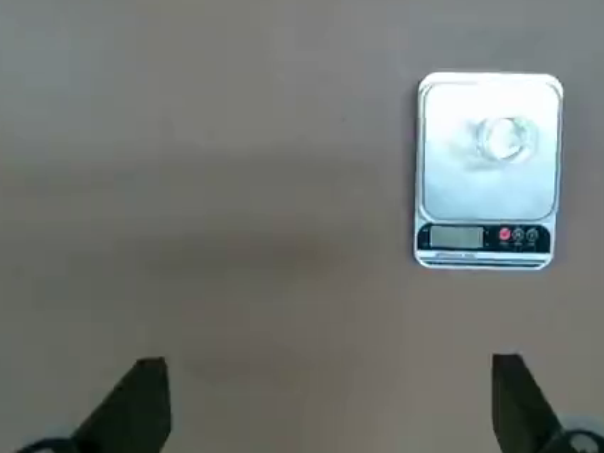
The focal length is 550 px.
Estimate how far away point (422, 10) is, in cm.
56.8
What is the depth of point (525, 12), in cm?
56.5
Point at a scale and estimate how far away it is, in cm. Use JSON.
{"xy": [488, 127], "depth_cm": 55.1}
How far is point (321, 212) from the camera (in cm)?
59.5
